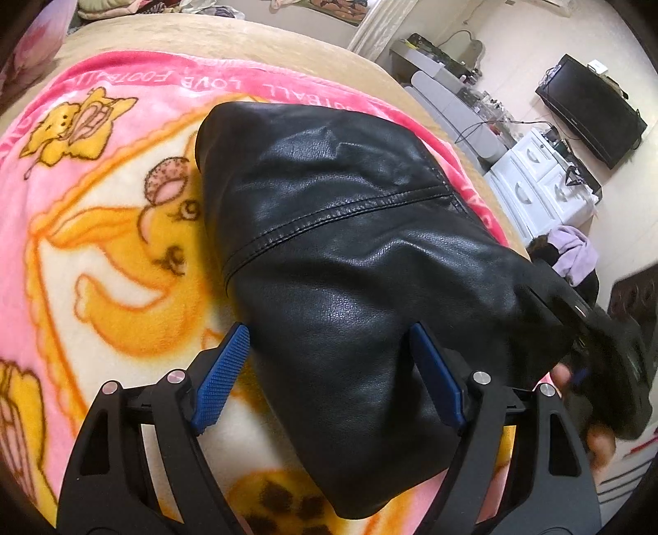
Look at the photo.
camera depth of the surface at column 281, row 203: 14 cm
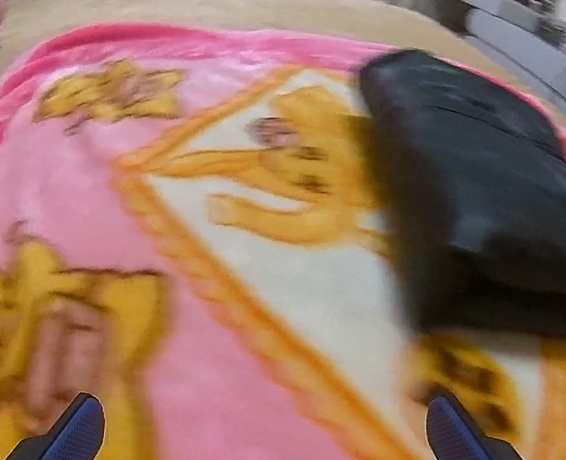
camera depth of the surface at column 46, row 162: 33 cm
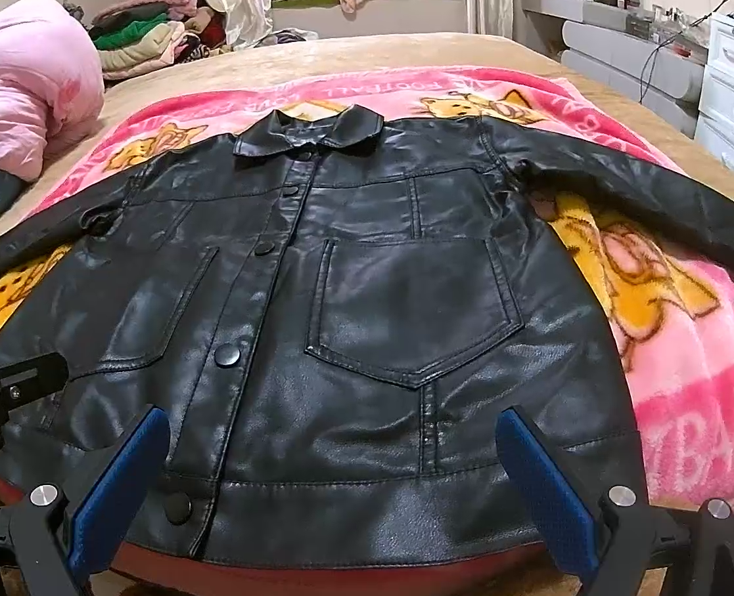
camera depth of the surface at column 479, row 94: 66 cm
